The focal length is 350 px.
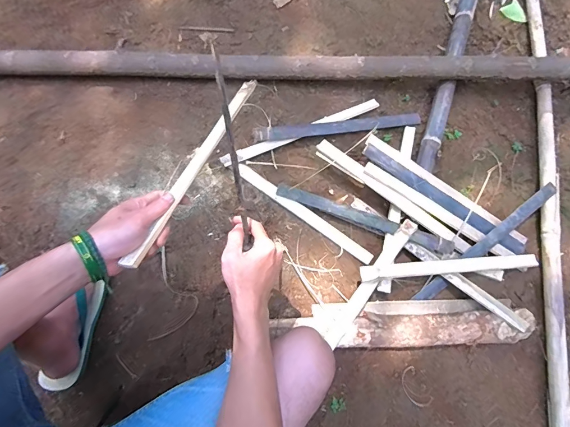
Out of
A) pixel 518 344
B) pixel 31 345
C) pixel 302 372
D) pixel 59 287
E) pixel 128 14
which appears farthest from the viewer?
pixel 128 14

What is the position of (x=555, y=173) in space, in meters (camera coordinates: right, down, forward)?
(0.638, -0.093, 0.786)

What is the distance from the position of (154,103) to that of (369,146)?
570 mm

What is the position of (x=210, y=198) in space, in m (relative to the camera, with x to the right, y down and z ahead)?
(-0.176, -0.036, 0.844)

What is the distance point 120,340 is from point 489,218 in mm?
873

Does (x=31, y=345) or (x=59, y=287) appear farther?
(x=31, y=345)

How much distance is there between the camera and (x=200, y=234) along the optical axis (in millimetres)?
819

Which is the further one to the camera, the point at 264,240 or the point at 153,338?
the point at 153,338

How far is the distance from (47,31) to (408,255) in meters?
1.145

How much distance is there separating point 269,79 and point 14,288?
0.700 metres

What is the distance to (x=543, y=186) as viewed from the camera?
0.772 m

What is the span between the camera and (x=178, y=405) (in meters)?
0.497

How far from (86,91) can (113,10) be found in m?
0.264

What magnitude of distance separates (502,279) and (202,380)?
67.9 centimetres

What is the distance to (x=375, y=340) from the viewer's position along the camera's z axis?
2.335 feet

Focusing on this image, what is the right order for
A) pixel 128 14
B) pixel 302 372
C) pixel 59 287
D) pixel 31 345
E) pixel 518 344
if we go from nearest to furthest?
pixel 59 287
pixel 302 372
pixel 31 345
pixel 518 344
pixel 128 14

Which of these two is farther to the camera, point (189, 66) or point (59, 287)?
point (189, 66)

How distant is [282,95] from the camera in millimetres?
905

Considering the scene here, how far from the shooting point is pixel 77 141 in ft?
2.970

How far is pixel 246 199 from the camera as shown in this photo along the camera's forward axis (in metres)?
0.843

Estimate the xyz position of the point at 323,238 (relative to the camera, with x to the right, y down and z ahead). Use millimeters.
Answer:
(94, 59, 821)

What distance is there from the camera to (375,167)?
2.628 ft

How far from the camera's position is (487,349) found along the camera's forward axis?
0.735 meters
